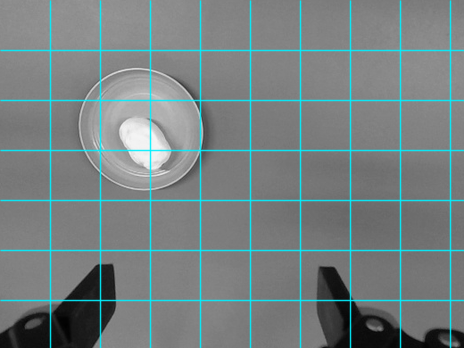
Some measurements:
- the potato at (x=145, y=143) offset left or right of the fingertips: left: 13 centimeters
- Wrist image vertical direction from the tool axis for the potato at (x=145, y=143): up
